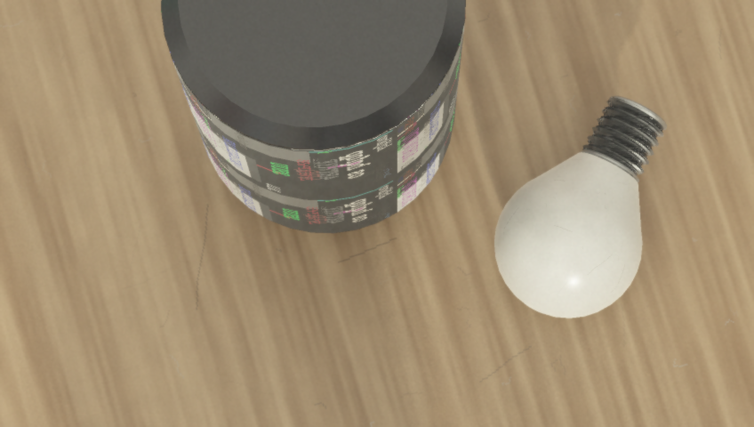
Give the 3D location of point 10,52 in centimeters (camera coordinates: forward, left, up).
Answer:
(69.2, 9.6, 4.2)

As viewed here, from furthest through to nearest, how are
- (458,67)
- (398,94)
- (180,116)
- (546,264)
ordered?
(180,116)
(546,264)
(458,67)
(398,94)

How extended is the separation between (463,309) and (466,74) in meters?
0.062

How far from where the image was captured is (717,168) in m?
0.686

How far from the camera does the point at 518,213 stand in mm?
653

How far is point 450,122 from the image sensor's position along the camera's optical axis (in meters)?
0.649

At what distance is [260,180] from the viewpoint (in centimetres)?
62.0

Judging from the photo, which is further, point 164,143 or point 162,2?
point 164,143

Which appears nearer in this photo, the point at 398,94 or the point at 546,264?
the point at 398,94

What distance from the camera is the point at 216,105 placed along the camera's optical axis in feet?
1.861

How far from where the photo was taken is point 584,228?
2.120 ft

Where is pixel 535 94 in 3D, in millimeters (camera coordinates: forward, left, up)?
(689, -41, 31)

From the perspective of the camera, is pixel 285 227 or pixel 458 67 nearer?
pixel 458 67

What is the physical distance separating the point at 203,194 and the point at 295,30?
126 mm

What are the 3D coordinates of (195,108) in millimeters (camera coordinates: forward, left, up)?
(593, 41, 24)

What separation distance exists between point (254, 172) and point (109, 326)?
88mm

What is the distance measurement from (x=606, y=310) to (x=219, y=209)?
0.103 m

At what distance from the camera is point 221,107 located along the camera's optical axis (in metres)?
0.567

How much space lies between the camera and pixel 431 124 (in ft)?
1.983

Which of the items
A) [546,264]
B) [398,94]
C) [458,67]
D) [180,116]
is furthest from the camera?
[180,116]

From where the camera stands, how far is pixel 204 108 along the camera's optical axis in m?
0.571

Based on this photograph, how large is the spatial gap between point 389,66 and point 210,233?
132 mm
